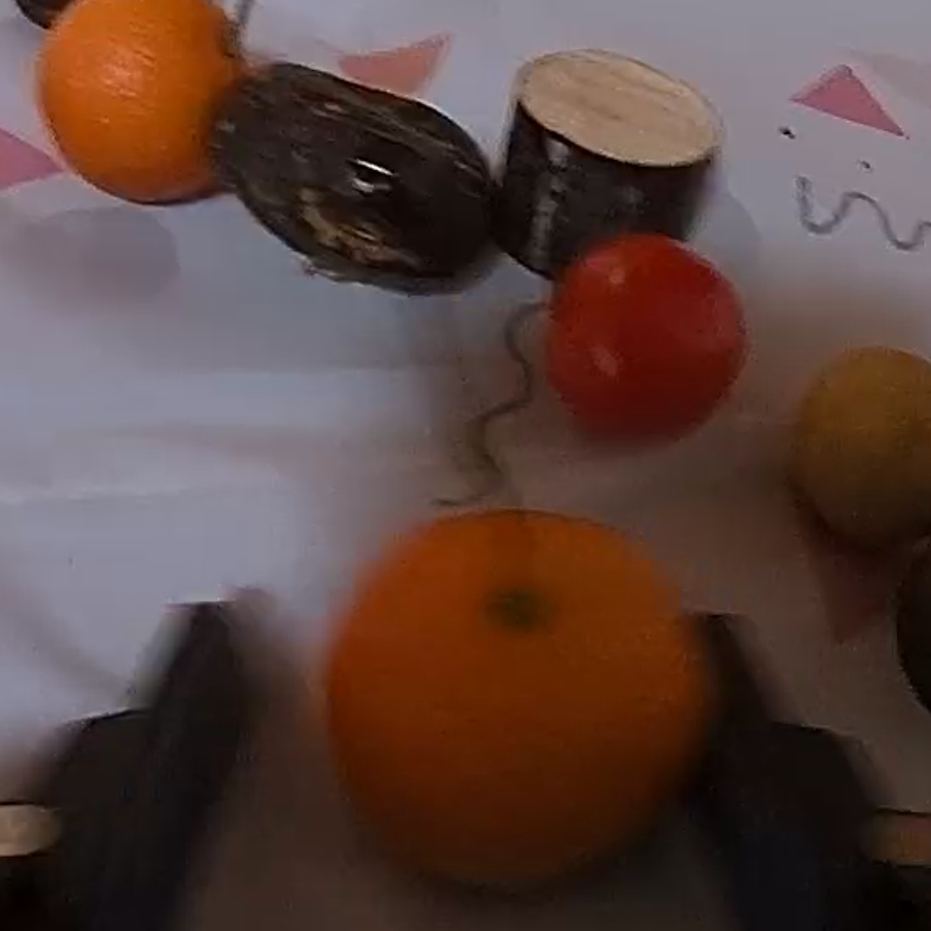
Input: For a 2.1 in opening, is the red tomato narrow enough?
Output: yes
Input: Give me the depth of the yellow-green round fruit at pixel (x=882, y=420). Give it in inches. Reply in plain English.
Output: 5.2 in, roughly.
